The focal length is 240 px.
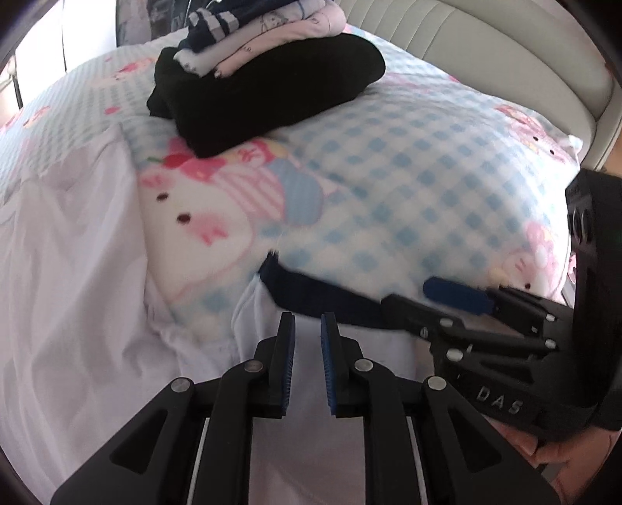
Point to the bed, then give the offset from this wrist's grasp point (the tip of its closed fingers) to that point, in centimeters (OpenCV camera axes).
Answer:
[408,163], offset (9.8, -12.3, 6.5)

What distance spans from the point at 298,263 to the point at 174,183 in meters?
0.135

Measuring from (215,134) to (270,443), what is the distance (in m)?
0.253

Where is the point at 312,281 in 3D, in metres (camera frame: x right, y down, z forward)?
(0.005, 0.014, 0.148)

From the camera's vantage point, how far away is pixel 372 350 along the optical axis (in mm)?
125

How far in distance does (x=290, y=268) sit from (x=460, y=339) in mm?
109

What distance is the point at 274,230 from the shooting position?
0.560ft

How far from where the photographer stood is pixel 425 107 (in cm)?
22.6

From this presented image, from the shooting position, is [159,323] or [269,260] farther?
[269,260]

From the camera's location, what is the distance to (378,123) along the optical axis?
0.722 feet

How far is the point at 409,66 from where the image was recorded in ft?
1.121

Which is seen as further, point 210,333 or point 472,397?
point 210,333

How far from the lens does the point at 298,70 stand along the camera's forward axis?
20.4 centimetres

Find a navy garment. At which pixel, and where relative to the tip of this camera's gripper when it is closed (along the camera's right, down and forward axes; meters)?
[311,296], offset (0.004, -0.012, 0.011)

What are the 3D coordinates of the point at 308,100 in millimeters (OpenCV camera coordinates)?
(5, -183, 233)

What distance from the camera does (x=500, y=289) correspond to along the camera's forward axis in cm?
14.1

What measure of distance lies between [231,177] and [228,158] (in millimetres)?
34

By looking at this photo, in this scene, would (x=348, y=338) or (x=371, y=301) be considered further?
(x=371, y=301)

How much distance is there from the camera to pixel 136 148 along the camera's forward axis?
0.195 meters
